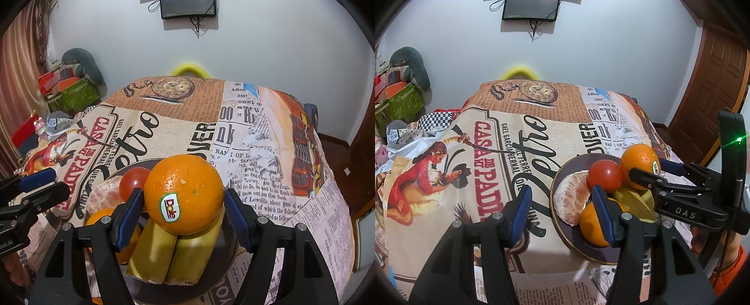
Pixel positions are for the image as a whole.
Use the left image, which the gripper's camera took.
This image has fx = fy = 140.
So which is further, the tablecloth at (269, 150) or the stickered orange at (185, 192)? The tablecloth.
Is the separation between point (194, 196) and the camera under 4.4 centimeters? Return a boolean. False
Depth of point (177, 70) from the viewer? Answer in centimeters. About 101.4 centimeters.
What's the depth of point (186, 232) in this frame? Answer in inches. About 3.8 inches.
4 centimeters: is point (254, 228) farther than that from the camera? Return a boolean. True
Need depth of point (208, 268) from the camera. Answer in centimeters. About 11.6 centimeters.
